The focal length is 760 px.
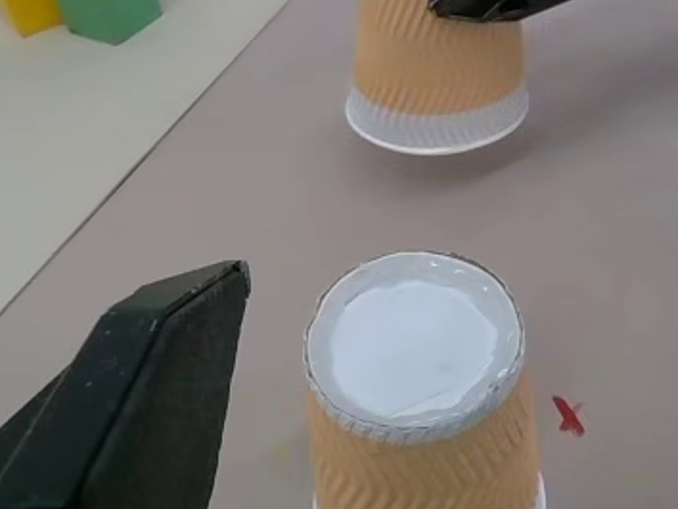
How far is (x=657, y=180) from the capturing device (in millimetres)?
315

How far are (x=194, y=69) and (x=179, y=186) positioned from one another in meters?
0.097

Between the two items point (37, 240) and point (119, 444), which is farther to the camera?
point (37, 240)

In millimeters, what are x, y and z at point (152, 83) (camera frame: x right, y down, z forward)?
(-98, -92, 418)

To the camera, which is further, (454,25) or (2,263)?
(2,263)

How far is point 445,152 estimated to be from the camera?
1.022 ft

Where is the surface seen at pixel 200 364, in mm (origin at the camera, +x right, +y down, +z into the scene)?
(-15, 12, 86)

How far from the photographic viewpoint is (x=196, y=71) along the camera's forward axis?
0.421 m

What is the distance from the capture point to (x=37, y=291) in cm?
32.0

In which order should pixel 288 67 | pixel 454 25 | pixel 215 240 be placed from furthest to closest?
1. pixel 288 67
2. pixel 215 240
3. pixel 454 25

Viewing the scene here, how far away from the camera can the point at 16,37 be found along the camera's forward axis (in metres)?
0.470

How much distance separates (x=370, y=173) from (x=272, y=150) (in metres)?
0.052

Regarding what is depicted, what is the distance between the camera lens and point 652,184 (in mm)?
314

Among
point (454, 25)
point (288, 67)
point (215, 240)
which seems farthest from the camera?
point (288, 67)

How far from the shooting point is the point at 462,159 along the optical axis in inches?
13.43

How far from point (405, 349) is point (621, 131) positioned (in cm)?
21.9

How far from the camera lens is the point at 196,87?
16.21 inches

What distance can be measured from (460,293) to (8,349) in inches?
7.67

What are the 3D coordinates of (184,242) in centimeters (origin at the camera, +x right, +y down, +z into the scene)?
(-6.4, -0.6, 32.9)

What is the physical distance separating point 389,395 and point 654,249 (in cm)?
17.0

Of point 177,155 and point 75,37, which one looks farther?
point 75,37

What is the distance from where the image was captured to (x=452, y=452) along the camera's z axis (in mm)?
168

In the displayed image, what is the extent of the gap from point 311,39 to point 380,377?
30.3 cm
